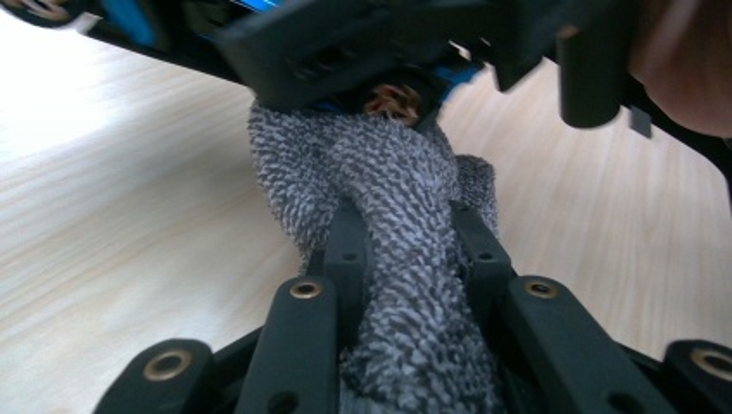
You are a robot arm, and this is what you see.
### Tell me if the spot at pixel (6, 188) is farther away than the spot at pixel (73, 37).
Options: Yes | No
No

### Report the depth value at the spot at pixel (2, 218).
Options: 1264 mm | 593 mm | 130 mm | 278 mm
130 mm

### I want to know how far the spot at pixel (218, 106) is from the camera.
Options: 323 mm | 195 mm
195 mm

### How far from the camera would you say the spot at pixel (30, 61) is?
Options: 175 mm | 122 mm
175 mm

